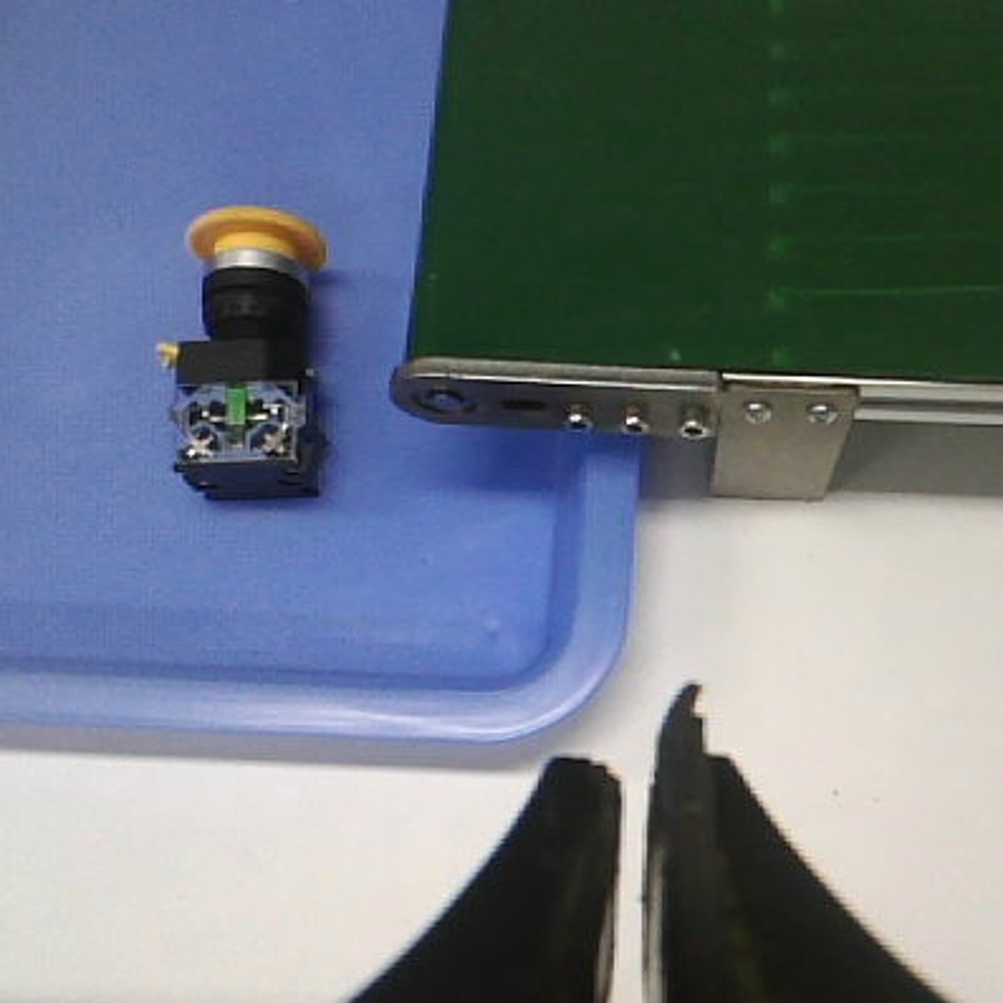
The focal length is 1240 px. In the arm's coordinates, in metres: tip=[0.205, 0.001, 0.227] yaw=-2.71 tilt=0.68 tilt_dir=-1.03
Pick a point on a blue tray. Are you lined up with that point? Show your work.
Blue tray: at (31, 569)
Where the gripper would land if lowered vertically: (683, 948)
Error right in the picture ≈ -0.181 m
Error up in the picture ≈ 0.095 m
Picture right, in the arm's axes = (cos(yaw), sin(yaw)) = (cos(-2.71), sin(-2.71)) = (-0.908, -0.418)
Picture up, in the arm's axes = (-sin(yaw), cos(yaw)) = (0.418, -0.908)
Move = error right × picture right + error up × picture up = -0.181 × (-0.908, -0.418) + 0.095 × (0.418, -0.908) = (0.204, -0.011) m
Goal = tip + move = (0.205, 0.001) + (0.204, -0.011) = (0.409, -0.010) m
Distance to move = √(0.204² + (-0.011)²) = 0.204 m
Lined up (within 0.02 m)? 0.204 ≥ 0.02, so no
